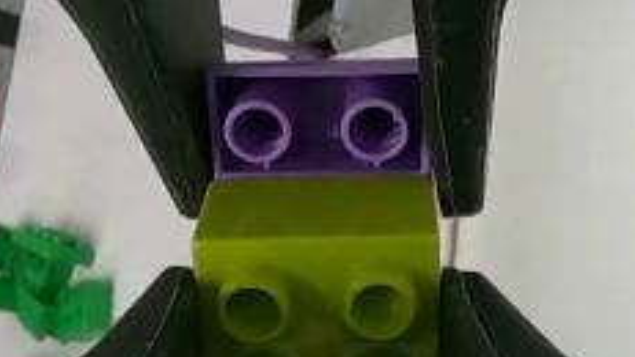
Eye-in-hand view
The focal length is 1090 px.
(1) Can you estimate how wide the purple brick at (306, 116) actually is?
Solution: My estimate is 1.6 centimetres.
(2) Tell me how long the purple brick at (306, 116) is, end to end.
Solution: About 2.8 centimetres.
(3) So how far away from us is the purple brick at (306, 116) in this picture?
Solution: Around 15.3 centimetres.
